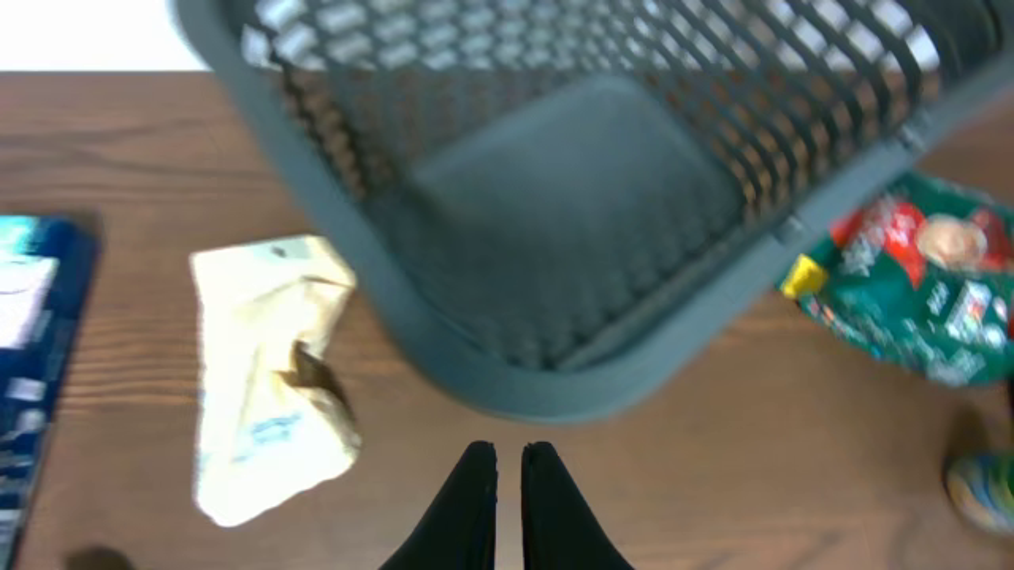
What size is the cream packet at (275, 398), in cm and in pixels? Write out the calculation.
Physical size ≈ 21.6 cm
Endpoints: (274, 240), (277, 506)
Size in pixels = √((277 - 274)² + (506 - 240)²) = 266 px
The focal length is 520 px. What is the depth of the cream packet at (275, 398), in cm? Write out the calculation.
Depth = focal length × physical size / size in pixels = 520 × 21.6 / 266 = 42.2 cm
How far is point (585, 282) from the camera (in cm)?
47.8
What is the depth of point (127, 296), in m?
0.45
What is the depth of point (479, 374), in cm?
18.0
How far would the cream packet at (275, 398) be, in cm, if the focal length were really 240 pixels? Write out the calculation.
Depth = focal length × physical size / size in pixels = 240 × 21.6 / 266 = 19.5 cm
